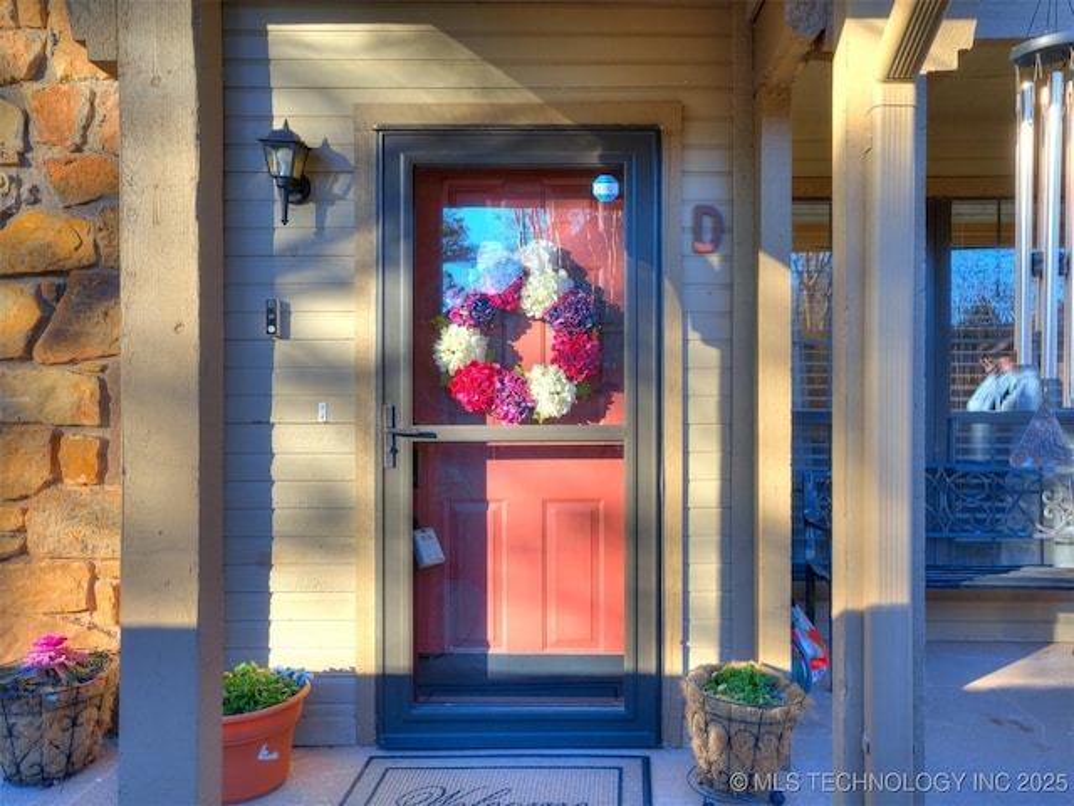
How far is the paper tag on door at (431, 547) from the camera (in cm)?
272.7
